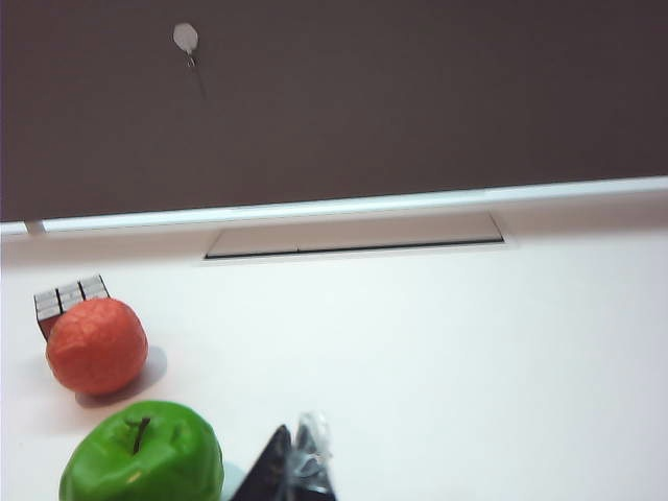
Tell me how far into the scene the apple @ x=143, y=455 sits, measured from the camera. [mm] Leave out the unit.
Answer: 237
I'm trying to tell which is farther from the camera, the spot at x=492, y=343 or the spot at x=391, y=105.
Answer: spot at x=391, y=105
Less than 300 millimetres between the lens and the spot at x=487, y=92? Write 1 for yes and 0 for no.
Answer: 0
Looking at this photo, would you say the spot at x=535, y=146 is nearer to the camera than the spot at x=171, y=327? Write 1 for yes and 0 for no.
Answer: 0
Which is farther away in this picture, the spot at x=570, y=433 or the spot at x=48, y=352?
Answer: spot at x=48, y=352
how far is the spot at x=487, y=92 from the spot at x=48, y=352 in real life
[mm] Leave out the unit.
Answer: 554
